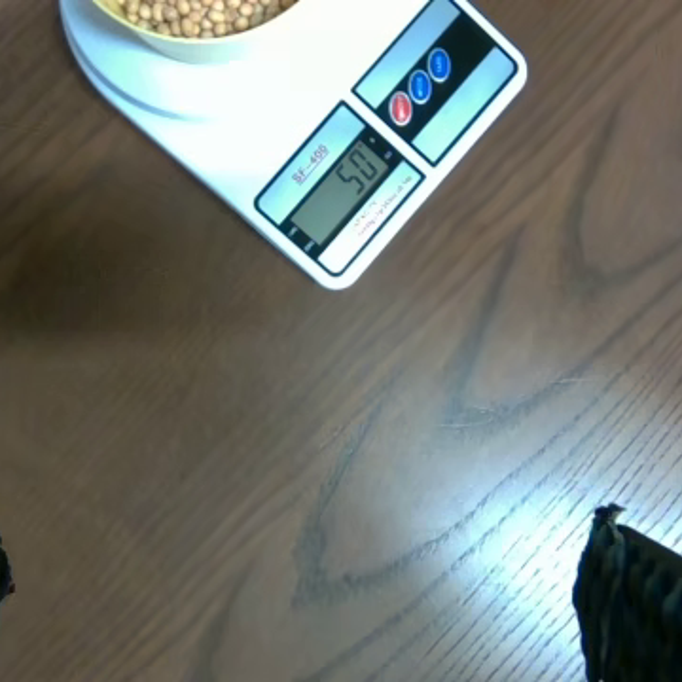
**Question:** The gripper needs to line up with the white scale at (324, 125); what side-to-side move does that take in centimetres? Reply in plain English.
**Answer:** 1.5 cm right, approximately.

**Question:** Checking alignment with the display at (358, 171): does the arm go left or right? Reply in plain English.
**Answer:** Easy: right.

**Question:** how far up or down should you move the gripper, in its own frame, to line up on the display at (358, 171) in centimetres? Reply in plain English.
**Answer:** 1.5 cm up in the wrist view.

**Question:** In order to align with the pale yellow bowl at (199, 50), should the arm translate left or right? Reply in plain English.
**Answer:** My answer: left.

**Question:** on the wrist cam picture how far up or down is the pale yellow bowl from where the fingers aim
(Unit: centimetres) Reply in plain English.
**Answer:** That's 6.9 cm up, gripper frame.

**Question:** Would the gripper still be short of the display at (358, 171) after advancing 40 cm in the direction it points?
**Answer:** no

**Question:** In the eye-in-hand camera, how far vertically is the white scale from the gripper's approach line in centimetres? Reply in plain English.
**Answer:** About 3.5 cm up.

